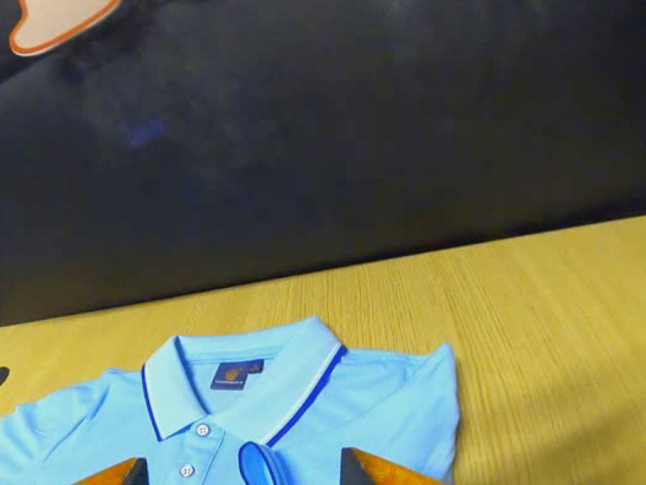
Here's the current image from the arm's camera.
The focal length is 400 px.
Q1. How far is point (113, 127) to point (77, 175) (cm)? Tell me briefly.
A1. From point (113, 127) to point (77, 175) it is 6.7 centimeters.

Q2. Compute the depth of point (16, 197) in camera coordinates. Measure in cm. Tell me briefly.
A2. Measured from the camera, point (16, 197) is 31.3 centimeters away.

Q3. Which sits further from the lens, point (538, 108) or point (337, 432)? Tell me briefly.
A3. Comparing point (538, 108) and point (337, 432), the more distant object is point (538, 108).

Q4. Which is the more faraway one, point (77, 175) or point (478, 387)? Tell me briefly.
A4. For point (77, 175) versus point (478, 387), the deeper object is point (77, 175).

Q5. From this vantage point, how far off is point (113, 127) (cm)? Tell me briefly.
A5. In camera coordinates, point (113, 127) has a depth of 29.5 centimeters.

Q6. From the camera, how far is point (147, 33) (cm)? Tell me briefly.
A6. The estimated depth of point (147, 33) from the camera is 25.7 centimeters.

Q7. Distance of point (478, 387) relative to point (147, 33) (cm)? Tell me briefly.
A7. Measured in 3D, the distance from point (147, 33) to point (478, 387) is 38.2 centimeters.

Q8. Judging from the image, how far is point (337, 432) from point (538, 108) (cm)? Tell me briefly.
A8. Point (337, 432) and point (538, 108) are 34.3 centimeters apart.

